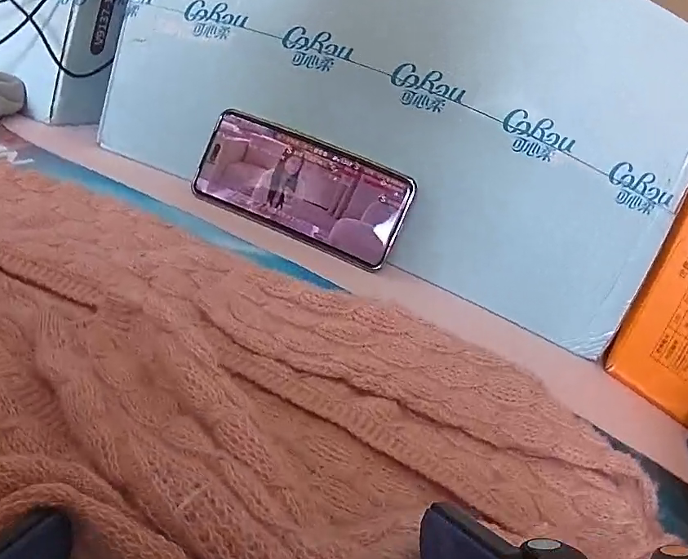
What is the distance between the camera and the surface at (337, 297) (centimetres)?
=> 32.5 centimetres.
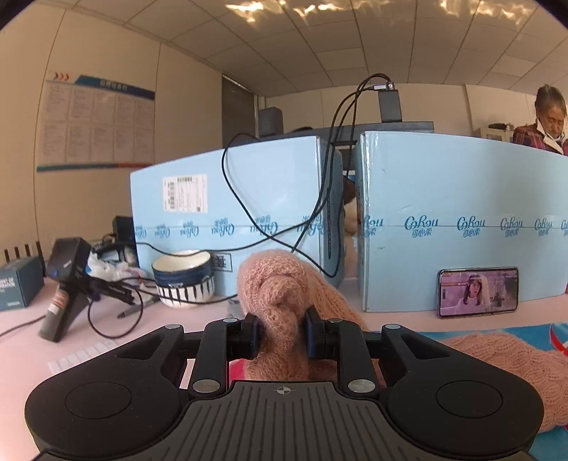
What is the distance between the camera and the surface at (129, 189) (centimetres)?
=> 199.2 centimetres.
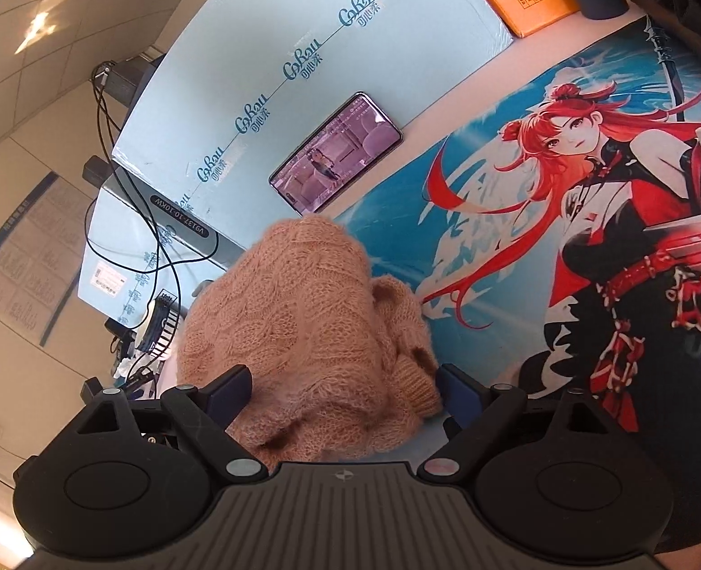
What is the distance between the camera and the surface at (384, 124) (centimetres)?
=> 34.5 centimetres.
